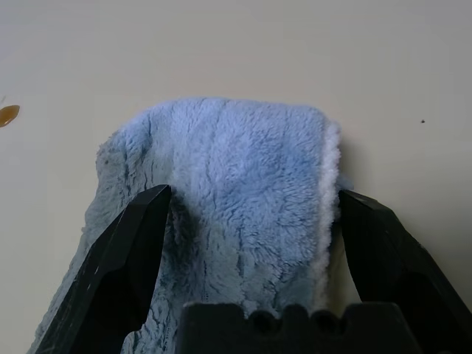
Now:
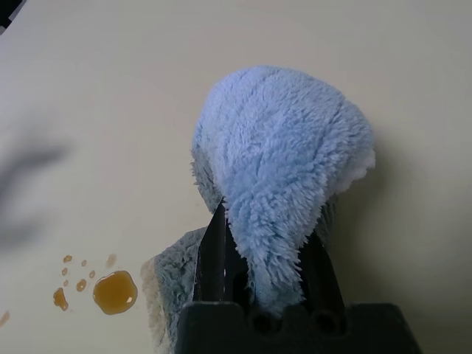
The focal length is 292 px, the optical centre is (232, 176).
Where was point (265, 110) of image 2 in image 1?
moved
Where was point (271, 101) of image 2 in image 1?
moved
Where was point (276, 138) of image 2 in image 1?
moved
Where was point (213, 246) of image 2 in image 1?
on the gripper
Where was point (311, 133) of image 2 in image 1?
moved
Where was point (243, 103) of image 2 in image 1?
moved
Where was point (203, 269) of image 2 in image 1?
on the gripper
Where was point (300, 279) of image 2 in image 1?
on the gripper
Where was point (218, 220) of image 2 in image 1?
on the gripper
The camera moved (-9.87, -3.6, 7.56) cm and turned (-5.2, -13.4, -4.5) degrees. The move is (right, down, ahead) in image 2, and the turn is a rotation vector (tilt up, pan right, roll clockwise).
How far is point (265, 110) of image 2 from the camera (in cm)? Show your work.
In image 1: it moved, so can't triangulate
Estimated depth ≈ 8.8 cm
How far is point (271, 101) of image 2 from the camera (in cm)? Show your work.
In image 1: it moved, so can't triangulate
Estimated depth ≈ 8.9 cm
